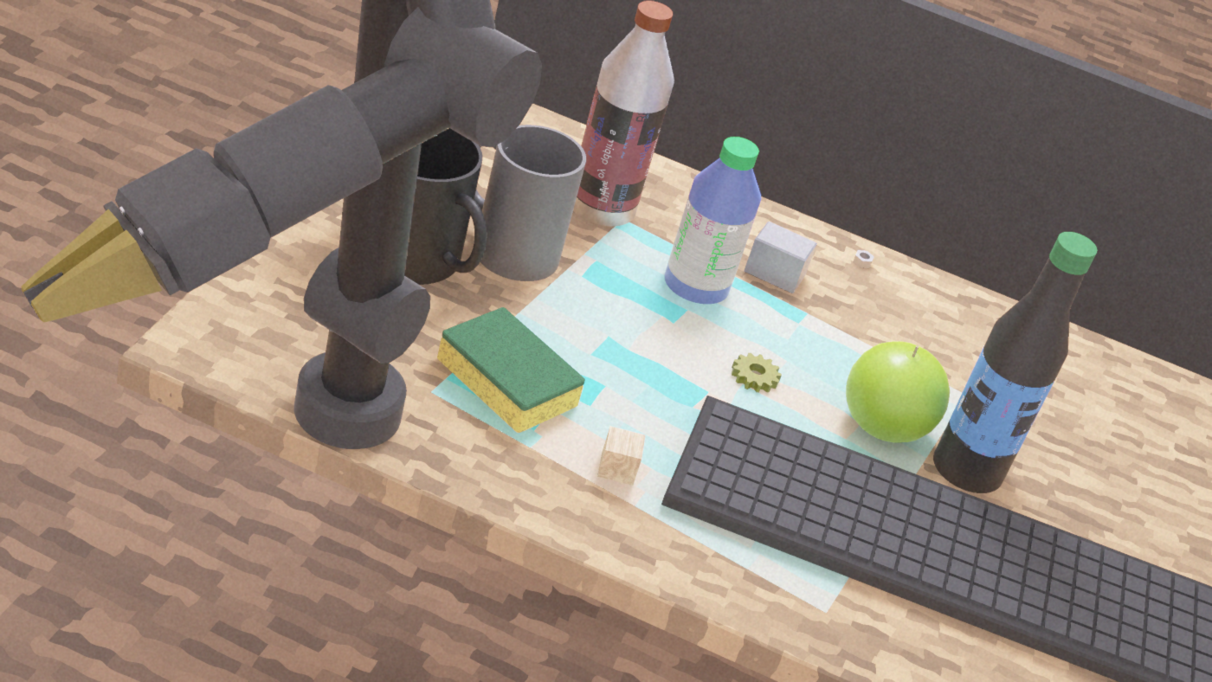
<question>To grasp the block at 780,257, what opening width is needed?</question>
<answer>Around 5 centimetres across.</answer>
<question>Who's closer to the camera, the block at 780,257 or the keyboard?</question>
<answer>The keyboard is the nearer one.</answer>
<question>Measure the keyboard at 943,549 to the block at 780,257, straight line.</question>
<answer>About 34 centimetres.</answer>
